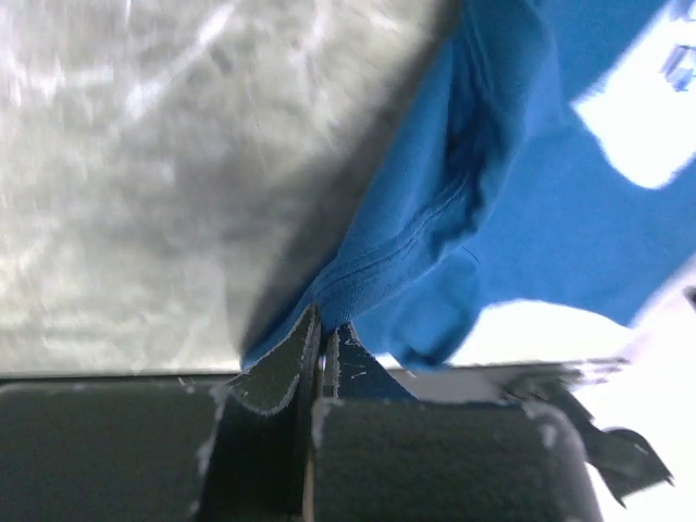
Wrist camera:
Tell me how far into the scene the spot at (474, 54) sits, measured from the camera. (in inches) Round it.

6 in

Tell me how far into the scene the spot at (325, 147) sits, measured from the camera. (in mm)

167 mm

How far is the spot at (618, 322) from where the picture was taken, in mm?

506 mm

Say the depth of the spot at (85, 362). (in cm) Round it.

18 cm

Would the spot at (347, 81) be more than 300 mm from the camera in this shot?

no

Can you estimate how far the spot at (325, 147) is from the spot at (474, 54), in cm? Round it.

7 cm

